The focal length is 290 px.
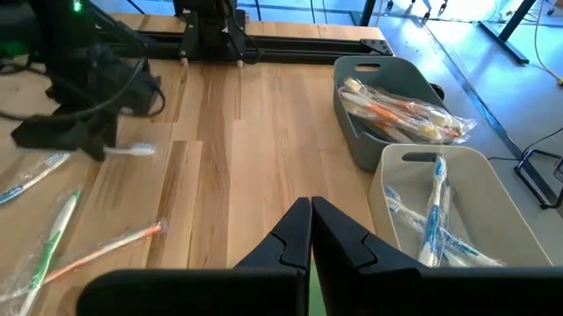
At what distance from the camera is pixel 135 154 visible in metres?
0.402

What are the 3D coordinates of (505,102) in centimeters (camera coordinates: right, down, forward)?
(160.8, -41.0, 207.4)

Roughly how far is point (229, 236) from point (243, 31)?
441mm

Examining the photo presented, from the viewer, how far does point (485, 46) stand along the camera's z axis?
263.3 cm

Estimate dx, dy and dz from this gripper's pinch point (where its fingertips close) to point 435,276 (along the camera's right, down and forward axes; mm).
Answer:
(8, -4, -75)

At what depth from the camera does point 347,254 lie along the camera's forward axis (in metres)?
0.063

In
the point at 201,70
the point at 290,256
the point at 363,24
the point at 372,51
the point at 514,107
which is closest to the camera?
the point at 290,256

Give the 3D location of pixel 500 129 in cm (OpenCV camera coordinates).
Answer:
(142.0, -18.8, 186.9)

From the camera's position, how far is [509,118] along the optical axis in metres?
1.955

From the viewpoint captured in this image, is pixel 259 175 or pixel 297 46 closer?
pixel 259 175

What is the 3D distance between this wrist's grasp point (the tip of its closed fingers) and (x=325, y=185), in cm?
29.8

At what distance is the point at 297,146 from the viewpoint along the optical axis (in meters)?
0.446

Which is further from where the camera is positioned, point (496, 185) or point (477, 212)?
point (477, 212)

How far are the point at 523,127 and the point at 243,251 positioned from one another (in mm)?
2304

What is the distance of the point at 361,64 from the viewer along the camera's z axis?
0.527 metres

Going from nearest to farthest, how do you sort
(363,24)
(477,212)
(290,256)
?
(290,256)
(477,212)
(363,24)

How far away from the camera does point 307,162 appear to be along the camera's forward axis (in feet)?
1.402

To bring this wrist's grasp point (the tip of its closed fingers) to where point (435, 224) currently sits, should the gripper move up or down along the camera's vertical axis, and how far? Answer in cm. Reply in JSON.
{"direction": "down", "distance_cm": 5.8}

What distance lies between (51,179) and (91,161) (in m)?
0.049

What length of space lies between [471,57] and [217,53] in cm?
268.4

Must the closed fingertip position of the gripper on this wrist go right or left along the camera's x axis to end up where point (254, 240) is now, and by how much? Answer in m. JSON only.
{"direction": "left", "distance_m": 0.049}

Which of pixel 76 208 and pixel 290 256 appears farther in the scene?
pixel 76 208

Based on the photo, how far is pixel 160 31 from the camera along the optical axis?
62.1 centimetres

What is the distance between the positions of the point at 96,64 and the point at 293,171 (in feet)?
0.881

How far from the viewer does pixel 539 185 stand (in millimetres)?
1559

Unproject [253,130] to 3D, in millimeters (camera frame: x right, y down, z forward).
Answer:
(-54, -44, 459)

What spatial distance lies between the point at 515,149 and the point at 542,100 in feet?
2.447
